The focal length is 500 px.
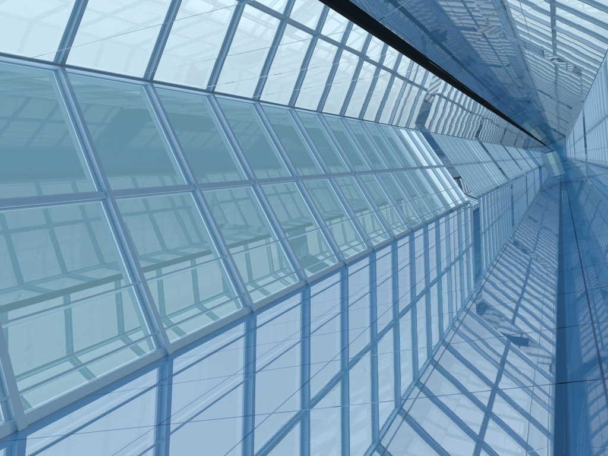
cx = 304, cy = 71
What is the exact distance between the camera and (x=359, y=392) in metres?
3.28

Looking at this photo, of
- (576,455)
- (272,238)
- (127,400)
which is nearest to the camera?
(576,455)

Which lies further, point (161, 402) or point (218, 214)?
point (218, 214)

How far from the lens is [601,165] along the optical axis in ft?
66.7

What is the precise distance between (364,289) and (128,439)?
174 inches

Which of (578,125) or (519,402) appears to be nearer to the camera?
(519,402)

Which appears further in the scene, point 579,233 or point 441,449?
point 579,233

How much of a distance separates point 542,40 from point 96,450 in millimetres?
12701

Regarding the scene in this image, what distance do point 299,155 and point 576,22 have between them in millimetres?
26408

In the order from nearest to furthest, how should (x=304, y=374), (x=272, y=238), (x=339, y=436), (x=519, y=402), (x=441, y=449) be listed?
(x=441, y=449) < (x=519, y=402) < (x=339, y=436) < (x=304, y=374) < (x=272, y=238)

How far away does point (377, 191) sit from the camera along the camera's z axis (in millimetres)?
33217

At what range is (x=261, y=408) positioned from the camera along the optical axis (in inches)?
136

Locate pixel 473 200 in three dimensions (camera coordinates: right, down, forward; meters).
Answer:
(7.85, 5.98, 23.28)

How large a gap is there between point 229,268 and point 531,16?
779 cm

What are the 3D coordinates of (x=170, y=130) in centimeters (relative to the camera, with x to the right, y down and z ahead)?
(-253, 113, 950)

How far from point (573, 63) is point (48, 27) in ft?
60.4

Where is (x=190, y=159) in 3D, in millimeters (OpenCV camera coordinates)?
(-10363, 8027, 45818)

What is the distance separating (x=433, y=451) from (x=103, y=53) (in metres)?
6.73

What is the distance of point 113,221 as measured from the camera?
7146 millimetres

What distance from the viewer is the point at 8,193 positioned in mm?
53219

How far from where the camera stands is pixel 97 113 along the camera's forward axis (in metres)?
52.8

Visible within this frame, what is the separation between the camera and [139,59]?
8.14 meters

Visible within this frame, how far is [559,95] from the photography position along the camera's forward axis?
26.5m
